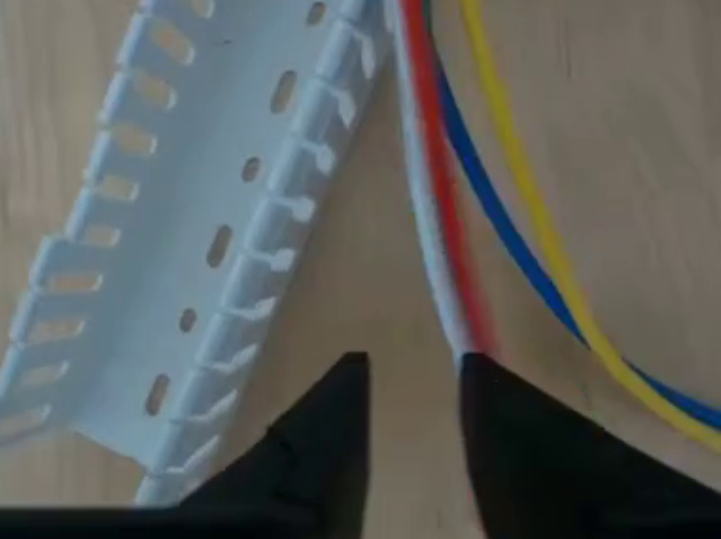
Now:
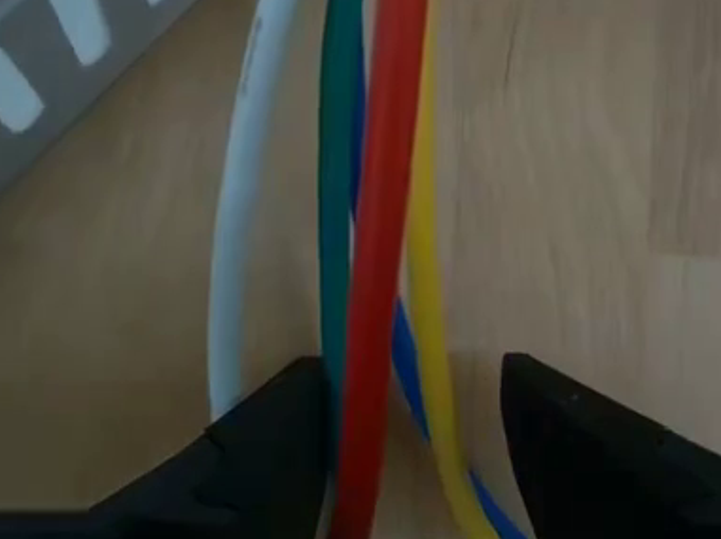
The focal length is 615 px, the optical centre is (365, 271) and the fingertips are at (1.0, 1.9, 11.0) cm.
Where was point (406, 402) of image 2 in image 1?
[557, 319]
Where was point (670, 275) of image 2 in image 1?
out of view
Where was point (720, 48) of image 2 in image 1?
out of view
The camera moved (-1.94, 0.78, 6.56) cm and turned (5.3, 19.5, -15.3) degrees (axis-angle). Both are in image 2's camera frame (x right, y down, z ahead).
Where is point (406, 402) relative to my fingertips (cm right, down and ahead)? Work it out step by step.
Same point in image 1: (557, 319)
Lens distortion: small
Without the rotation = (557, 319) rotated by (-5.3, -19.5, 15.3) degrees = (319, 394)
Disparity in x = 319 - 406 = -87 px
Pixels from centre = 319 - 365 = -46 px
Depth = (focal length * move right - pixels from centre * move ahead) / disparity = (615 * (-1.94) - (-46) * 6.56) / (-87) = (-1193.1 - (-301.76)) / (-87) = -891.34 / (-87) = 10.2 cm
Right of the camera = (x - centre x) * depth / focal length = (406 - 365) * 10.2 / 615 = 0.7 cm
Down from the camera = (y - centre y) * depth / focal length = (402 - 271) * 10.2 / 615 = 2.2 cm
From the fingertips = (right, down, depth) - fingertips = (0.7, 2.2, 10.2) - (1.0, 1.9, 11.0) = (-0.3, 0.3, -0.8) cm
Is that point where the fingertips would close? yes
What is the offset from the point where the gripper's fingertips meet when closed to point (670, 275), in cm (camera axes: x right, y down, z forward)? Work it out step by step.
Same point in image 1: out of view, so can't triangulate
Depth ~ 12.2 cm
Right of the camera = (x - centre x) * depth / focal length = (670 - 365) * 12.2 / 615 = 6.1 cm
Down from the camera = (y - centre y) * depth / focal length = (275 - 271) * 12.2 / 615 = 0.1 cm
From the fingertips = (right, down, depth) - fingertips = (6.1, 0.1, 12.2) - (1.0, 1.9, 11.0) = (5.1, -1.8, 1.2) cm
Is that point where the fingertips would close? no
